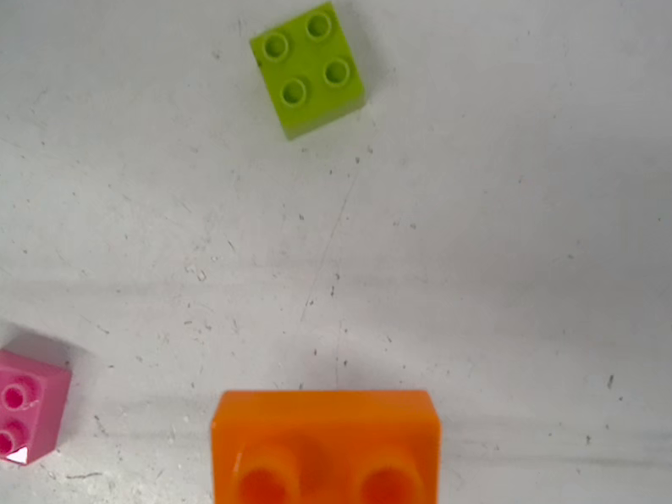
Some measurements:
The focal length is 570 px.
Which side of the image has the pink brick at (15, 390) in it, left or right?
left
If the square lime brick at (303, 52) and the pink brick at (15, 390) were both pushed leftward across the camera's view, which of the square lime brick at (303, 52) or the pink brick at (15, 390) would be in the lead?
the pink brick
